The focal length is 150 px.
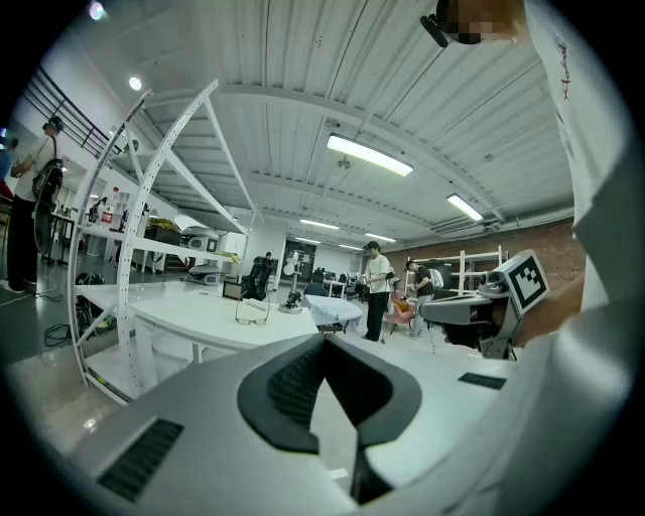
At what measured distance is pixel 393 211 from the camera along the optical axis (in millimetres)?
3549

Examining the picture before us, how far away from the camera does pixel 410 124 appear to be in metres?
1.332

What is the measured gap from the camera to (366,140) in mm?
1766

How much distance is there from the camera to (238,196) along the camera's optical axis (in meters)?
1.761

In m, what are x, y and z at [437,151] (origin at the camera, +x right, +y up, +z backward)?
(1.638, 1.462, -1.577)

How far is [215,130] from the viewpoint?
71.9 cm

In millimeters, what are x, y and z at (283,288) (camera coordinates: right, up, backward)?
(-1253, -1114, -4937)

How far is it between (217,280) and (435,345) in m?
3.666

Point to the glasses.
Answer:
[247, 320]

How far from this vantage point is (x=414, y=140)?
1.477m

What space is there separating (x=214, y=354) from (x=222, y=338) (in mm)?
1170

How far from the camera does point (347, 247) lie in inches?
194.97

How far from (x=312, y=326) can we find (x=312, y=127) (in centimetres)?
229.8

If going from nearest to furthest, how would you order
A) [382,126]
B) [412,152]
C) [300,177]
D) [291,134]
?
[382,126] < [412,152] < [291,134] < [300,177]

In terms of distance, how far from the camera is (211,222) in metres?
1.613

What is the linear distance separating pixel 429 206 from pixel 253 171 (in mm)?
4000

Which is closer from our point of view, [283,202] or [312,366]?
[312,366]

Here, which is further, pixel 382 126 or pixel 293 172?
pixel 293 172
